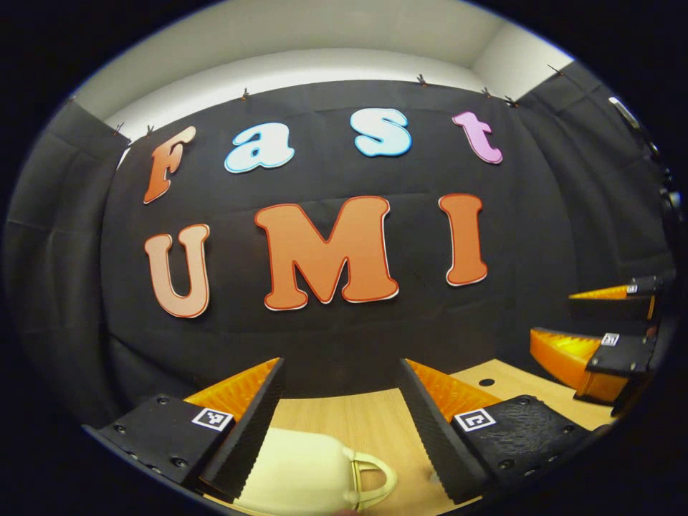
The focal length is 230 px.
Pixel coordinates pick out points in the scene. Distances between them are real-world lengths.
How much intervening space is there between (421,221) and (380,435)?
0.74m

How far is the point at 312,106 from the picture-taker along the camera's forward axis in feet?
2.20

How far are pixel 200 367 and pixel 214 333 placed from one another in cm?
20.0

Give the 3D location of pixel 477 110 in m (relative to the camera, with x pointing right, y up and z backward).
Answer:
(0.631, 0.798, -0.728)

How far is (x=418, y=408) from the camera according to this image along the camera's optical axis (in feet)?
0.29

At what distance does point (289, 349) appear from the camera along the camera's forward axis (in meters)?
0.67

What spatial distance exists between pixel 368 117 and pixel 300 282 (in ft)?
2.29

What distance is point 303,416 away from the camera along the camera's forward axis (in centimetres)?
57.7

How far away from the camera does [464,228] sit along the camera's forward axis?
2.304 feet

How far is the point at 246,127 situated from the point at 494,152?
3.267 feet

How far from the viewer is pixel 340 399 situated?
0.67 metres

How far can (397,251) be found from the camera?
691 millimetres

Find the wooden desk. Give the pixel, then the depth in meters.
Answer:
(362, 423), 0.522 meters

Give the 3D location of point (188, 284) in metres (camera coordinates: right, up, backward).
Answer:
(-0.526, -0.100, -0.640)

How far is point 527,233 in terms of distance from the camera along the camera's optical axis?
0.73m

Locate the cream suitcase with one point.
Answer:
(294, 476)
